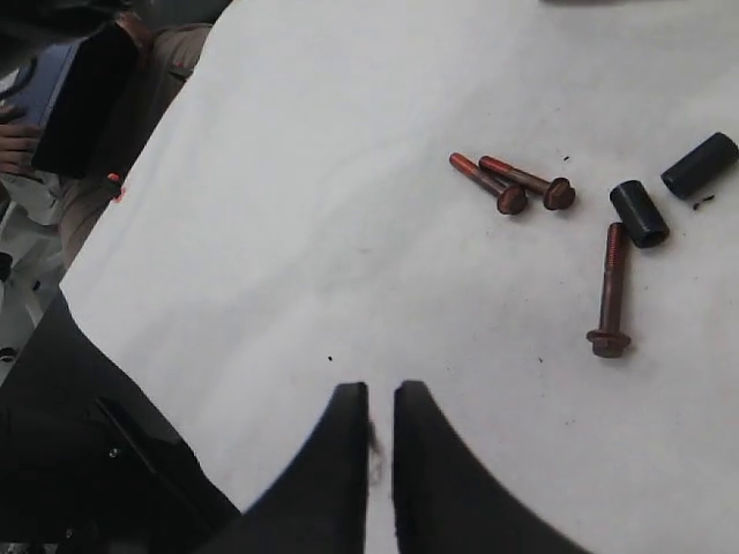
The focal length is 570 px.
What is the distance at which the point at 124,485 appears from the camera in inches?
18.43

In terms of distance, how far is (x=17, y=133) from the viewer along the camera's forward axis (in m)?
1.023

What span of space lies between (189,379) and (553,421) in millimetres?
308

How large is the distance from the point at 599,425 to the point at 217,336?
12.38 inches

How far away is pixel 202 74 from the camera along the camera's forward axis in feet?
2.274

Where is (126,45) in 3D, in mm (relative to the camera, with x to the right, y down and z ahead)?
(-476, -393, 1088)

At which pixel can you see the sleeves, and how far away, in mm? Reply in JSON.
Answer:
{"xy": [637, 212], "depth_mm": 297}

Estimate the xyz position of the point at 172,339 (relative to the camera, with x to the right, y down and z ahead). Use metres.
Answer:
(-0.184, 0.079, 0.514)

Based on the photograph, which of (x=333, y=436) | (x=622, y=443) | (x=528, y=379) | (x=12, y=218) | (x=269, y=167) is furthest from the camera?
(x=12, y=218)

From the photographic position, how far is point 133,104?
43.65 inches

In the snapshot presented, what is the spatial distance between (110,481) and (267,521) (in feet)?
1.572

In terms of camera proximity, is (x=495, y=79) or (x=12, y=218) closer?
(x=495, y=79)

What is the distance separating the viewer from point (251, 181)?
544 millimetres

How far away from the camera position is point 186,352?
19.50 inches

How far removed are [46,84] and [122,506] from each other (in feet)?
2.867

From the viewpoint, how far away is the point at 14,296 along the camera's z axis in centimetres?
237.6

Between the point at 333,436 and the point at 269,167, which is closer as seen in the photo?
the point at 333,436

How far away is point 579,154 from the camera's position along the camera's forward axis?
35.5cm
